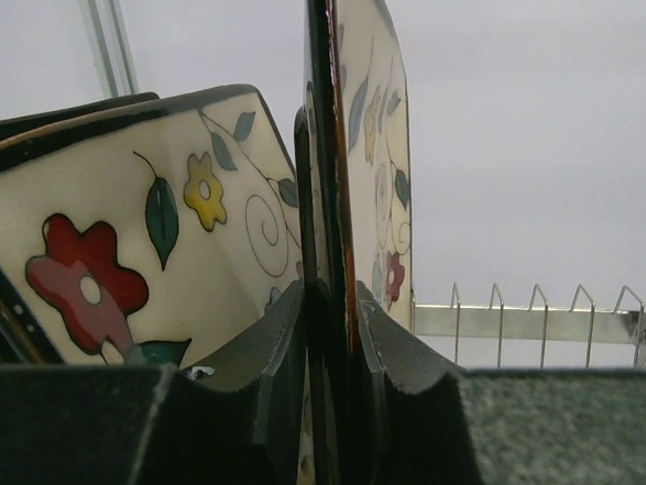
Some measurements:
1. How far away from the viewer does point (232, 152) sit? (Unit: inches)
8.5 inches
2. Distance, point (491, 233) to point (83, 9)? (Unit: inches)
20.8 inches
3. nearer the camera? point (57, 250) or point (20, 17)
Point (57, 250)
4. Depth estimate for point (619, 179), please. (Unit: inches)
18.5 inches
